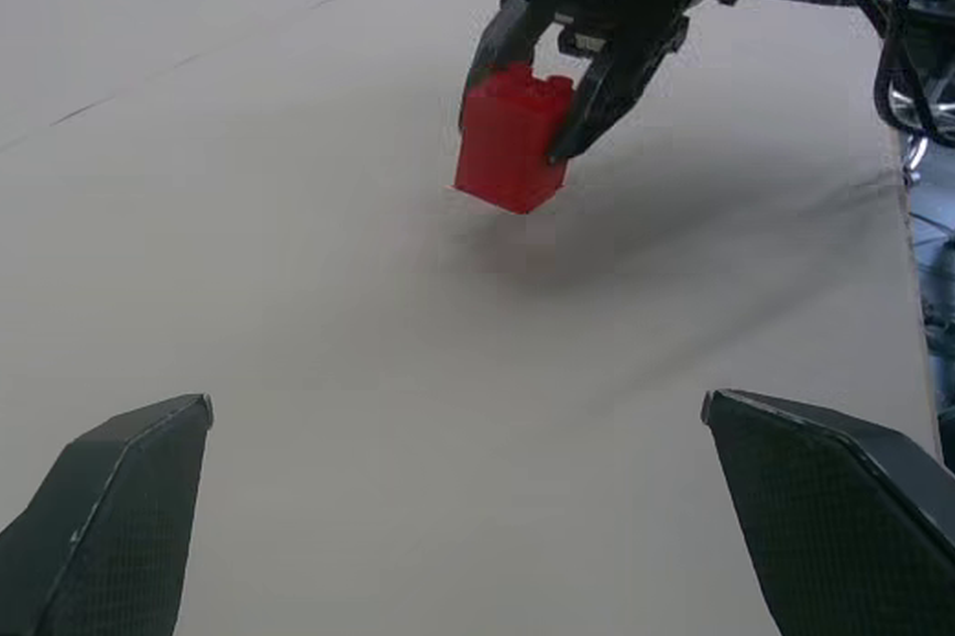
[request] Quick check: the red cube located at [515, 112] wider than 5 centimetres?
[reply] no
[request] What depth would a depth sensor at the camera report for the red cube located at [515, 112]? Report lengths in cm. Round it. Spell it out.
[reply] twenty-seven centimetres
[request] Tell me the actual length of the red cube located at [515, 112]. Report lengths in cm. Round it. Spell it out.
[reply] six centimetres
